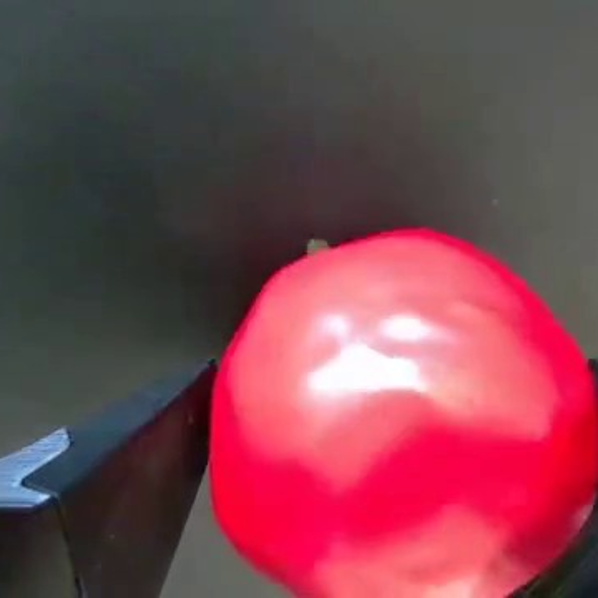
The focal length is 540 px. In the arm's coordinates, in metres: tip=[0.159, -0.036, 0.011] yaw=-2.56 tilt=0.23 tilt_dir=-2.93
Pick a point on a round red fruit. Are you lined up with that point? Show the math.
Round red fruit: at (401, 414)
Where the gripper would land: (417, 392)
Error right in the picture ≈ -0.010 m
Error up in the picture ≈ 0.014 m (measured parallel to the ground, though from here the point appears below the landing spot)
Picture right, in the arm's axes = (cos(yaw), sin(yaw)) = (cos(-2.56), sin(-2.56)) = (-0.836, -0.549)
Picture up, in the arm's axes = (-sin(yaw), cos(yaw)) = (0.549, -0.836)
Move = error right × picture right + error up × picture up = -0.010 × (-0.836, -0.549) + 0.014 × (0.549, -0.836) = (0.016, -0.006) m
Goal = tip + move = (0.159, -0.036) + (0.016, -0.006) = (0.175, -0.042) m
Length of the move = √(0.016² + (-0.006)²) = 0.017 m
Lined up (within 0.02 m)? 0.017 < 0.02, so yes
